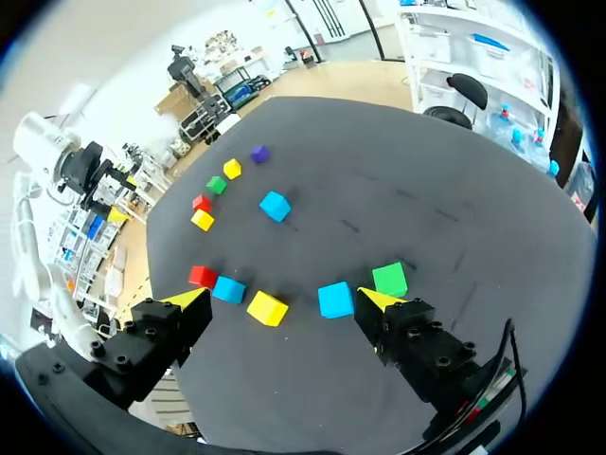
Give me the depth of the point at (x=369, y=213).
About 248mm
Give me the depth of the point at (x=172, y=139).
About 3429mm
Give me the depth of the point at (x=197, y=73).
About 2972mm
Give me the depth of the point at (x=351, y=281).
About 213mm
Give me the depth of the point at (x=161, y=234).
About 496mm
Give me the depth of the point at (x=350, y=131).
About 362mm
